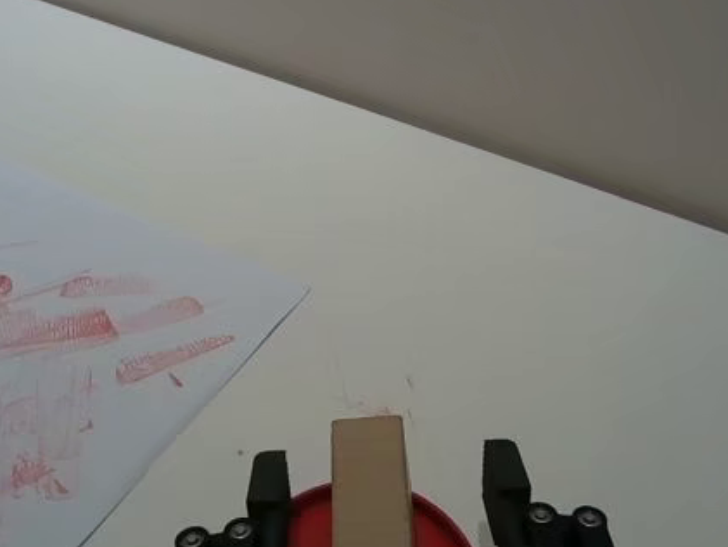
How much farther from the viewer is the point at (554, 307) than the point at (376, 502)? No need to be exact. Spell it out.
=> One hundred thirty-one millimetres
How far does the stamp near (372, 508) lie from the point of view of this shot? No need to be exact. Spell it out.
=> One hundred forty-one millimetres
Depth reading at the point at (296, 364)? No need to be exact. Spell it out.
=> Two hundred forty-two millimetres
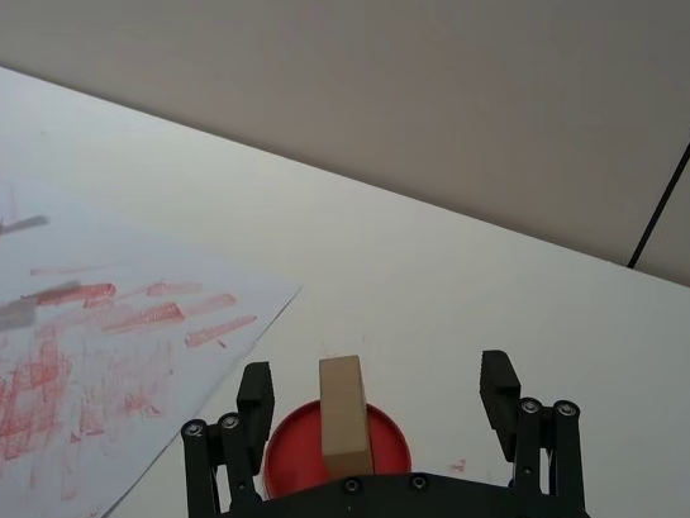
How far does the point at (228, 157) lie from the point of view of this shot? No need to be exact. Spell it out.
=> Four hundred fifty-six millimetres
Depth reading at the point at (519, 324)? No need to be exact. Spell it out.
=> Three hundred eleven millimetres
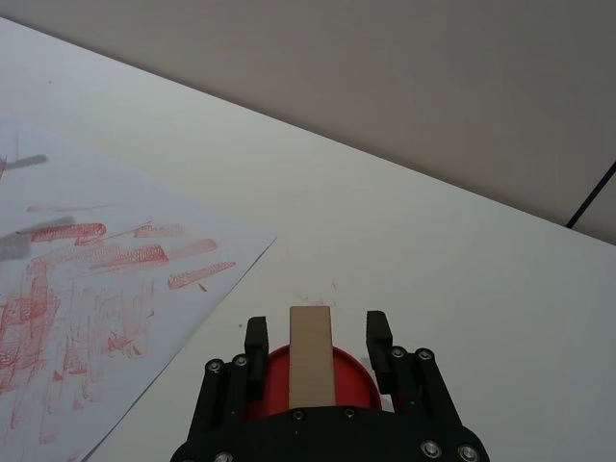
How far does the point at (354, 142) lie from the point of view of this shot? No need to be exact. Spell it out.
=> Three hundred eighty-seven millimetres
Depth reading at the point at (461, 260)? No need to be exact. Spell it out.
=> Two hundred sixty-nine millimetres
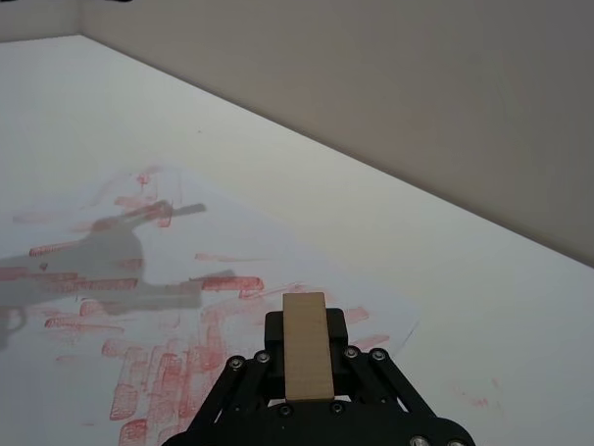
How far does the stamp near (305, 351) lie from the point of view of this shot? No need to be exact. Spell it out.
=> One hundred forty millimetres
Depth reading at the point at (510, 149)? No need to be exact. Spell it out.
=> Three hundred forty-six millimetres
